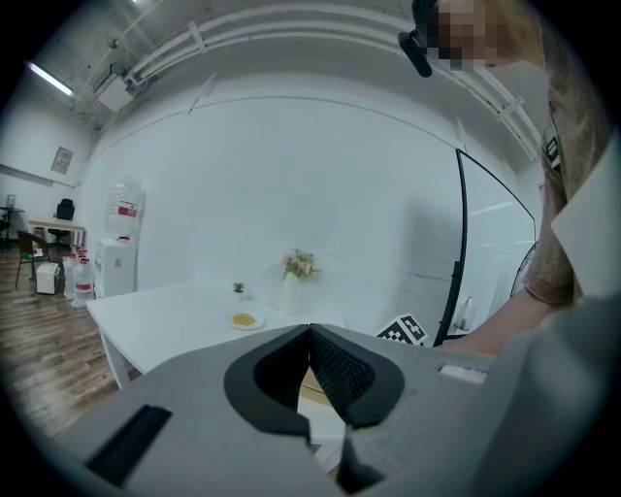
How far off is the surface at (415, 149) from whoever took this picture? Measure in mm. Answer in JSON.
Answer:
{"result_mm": 781}
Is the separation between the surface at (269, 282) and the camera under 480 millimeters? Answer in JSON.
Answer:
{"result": false}
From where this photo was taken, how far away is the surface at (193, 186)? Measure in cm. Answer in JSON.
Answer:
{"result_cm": 78.5}
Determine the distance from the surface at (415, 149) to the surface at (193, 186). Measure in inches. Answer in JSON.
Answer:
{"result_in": 61.3}
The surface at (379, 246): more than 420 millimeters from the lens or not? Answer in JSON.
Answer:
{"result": true}
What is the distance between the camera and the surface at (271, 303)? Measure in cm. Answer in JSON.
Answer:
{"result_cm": 75.1}
